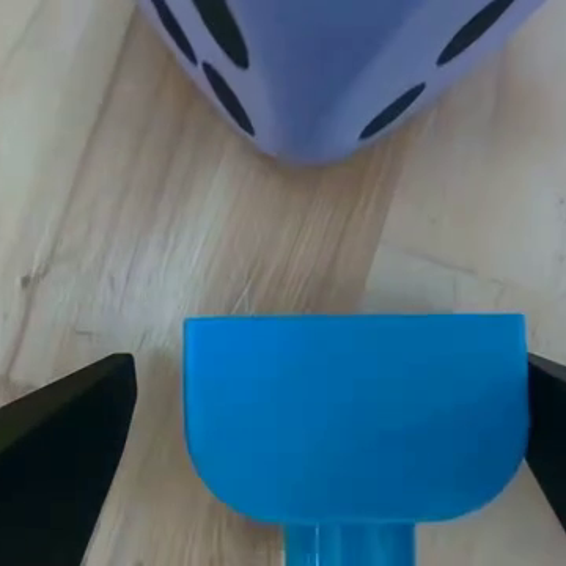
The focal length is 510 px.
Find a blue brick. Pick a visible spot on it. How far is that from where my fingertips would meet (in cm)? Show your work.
Where the fingertips would meet: pixel (327, 376), depth: about 11.0 cm
Blue brick: pixel (351, 412), depth: about 8.8 cm
Ahead = object depth - fingertip depth = 8.8 - 11.0 = -2.2 cm
Right of the fingertips: about 0.2 cm
Down from the fingertips: about 0.3 cm
Straight-line distance = sqrt(ahead^2 + right^2 + down^2) = sqrt((-2.2)^2 + 0.2^2 + 0.3^2) = 2.2 cm
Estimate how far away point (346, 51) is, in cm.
6.8
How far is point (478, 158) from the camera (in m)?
0.13
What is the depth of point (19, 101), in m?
0.13
